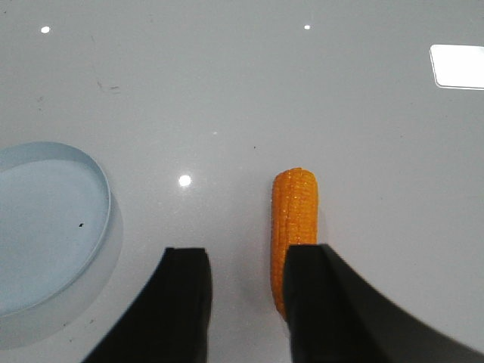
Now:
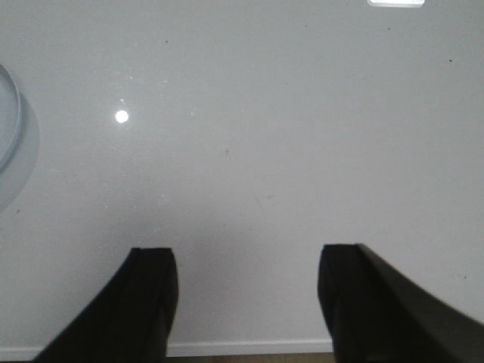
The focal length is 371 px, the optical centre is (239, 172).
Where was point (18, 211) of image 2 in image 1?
[92, 321]
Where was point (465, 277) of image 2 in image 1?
out of view
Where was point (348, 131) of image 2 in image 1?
[455, 261]
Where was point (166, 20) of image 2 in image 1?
[254, 125]
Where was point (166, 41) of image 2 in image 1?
[253, 146]
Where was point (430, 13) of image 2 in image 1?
out of view
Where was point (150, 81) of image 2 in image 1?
[235, 186]
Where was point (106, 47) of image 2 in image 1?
[194, 149]
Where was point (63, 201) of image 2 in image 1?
hidden
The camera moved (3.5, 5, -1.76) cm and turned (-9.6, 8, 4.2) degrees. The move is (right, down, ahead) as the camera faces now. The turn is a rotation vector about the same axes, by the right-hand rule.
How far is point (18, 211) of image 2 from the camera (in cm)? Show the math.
In image 1: (92, 321)
Lens distortion: small
Corrected for the turn = (92, 321) rotated by (9.6, -8, -4.2) degrees = (48, 272)
Disparity in y = 272 - 211 = 61 px
Pixels from centre = 272 - 172 = 100 px
Depth = (focal length · move down - pixels from centre · move ahead) / disparity = (371 · 5 - 100 · (-1.76)) / 61 = (1855 - (-176)) / 61 = 2031 / 61 = 33.3 cm
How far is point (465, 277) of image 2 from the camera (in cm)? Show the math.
In image 1: out of view, so can't triangulate
Depth by eye ≈ 33.6 cm
